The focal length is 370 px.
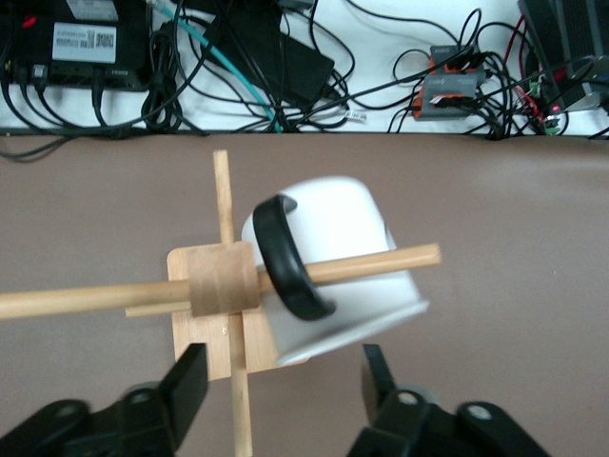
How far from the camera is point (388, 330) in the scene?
1.627 feet

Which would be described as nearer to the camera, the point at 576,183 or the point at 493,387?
the point at 493,387

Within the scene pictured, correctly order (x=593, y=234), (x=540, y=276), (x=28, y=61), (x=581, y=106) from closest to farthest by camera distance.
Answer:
(x=28, y=61), (x=540, y=276), (x=593, y=234), (x=581, y=106)

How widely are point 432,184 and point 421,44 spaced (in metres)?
0.258

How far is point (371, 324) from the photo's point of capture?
0.580ft

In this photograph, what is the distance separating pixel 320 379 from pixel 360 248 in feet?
1.110

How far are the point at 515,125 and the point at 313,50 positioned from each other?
365 mm

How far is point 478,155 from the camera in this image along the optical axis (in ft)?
1.956

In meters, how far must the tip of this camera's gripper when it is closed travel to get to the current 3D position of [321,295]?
0.040

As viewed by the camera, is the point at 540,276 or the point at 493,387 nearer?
the point at 493,387

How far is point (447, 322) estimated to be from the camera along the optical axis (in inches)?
20.32

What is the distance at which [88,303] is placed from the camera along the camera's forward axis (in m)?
0.136

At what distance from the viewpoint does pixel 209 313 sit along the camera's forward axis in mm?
130

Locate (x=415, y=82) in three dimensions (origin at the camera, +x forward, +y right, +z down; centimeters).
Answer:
(60.9, 17.9, -24.9)

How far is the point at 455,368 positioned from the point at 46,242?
54.7 centimetres

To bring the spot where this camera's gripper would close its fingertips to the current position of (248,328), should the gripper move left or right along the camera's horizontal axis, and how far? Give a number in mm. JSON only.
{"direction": "left", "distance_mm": 62}

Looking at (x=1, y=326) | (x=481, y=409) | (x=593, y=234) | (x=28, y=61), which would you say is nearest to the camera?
(x=481, y=409)

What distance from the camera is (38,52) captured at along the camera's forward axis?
460mm

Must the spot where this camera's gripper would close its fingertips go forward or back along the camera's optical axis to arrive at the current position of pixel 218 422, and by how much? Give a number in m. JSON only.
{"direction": "forward", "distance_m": 0.263}

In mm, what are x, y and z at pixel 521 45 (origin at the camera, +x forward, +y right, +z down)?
(679, 398, -348)

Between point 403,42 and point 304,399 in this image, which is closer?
point 304,399

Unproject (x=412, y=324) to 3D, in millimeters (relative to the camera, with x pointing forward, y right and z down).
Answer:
(505, 144, 126)

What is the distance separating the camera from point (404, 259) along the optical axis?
0.501 feet

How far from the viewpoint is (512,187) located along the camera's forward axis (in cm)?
59.5

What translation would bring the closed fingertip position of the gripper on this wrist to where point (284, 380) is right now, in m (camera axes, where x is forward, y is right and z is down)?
(0.289, -0.019, 0.120)

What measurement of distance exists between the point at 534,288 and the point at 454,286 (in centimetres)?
13.6

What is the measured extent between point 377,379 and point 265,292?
0.197 feet
